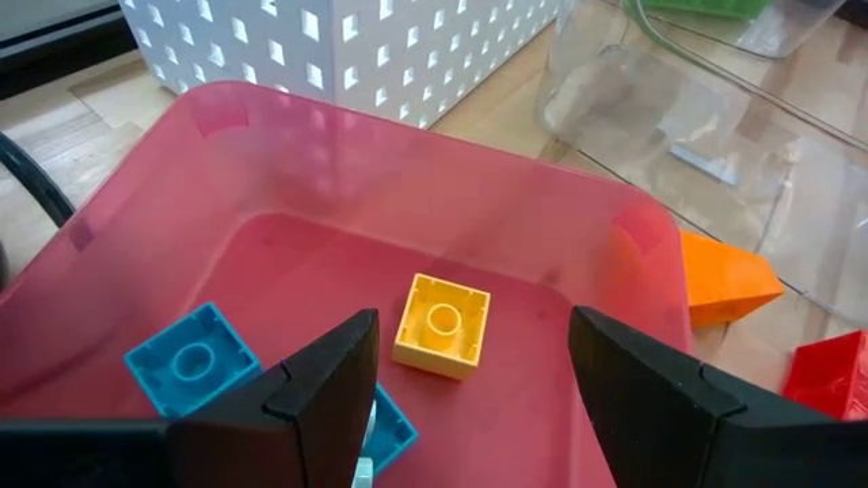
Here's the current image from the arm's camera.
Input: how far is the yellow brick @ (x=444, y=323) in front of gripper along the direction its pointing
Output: 2.3 in
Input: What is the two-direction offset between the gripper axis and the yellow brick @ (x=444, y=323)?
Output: 0.3 in to the left; 1.3 in down
